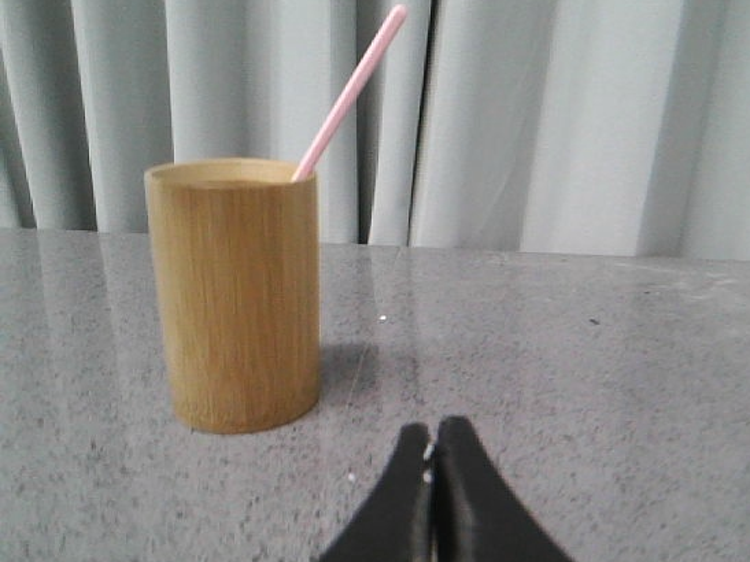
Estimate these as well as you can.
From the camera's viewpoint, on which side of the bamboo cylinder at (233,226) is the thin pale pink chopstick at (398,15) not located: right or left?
Left
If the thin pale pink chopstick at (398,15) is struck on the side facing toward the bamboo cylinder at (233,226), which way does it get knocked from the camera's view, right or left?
Right
